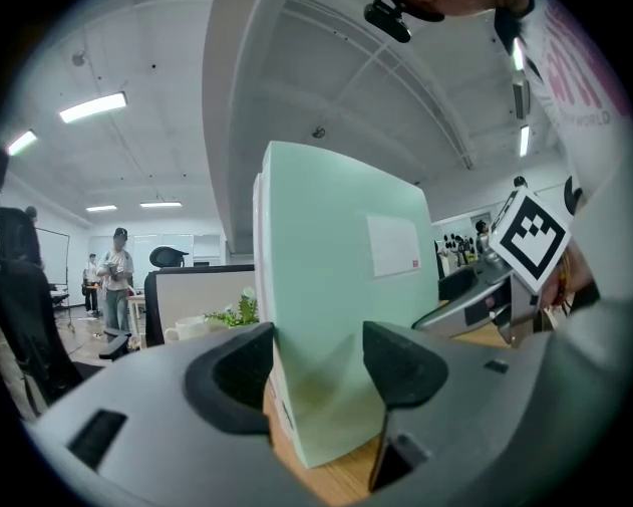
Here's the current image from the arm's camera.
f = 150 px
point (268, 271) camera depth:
4 in.
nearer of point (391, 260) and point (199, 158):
Point (391, 260).
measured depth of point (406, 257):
5 in.
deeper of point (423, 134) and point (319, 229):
Point (423, 134).
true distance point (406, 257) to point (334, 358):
4 in.
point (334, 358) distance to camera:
4 in.
